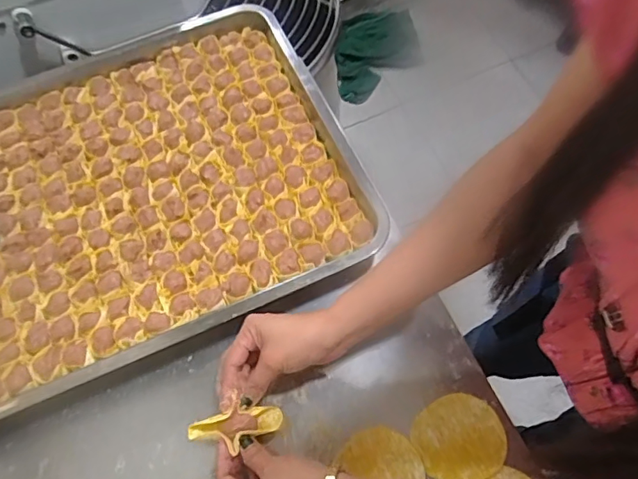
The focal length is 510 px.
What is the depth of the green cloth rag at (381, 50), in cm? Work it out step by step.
Endpoints: (364, 12), (363, 102)
True size ≈ 29.1 cm
Size in the image = √((364 − 363)² + (102 − 12)²) = 90 px
Depth = focal length × true size / size in the image = 510 × 29.1 / 90 = 164.9 cm
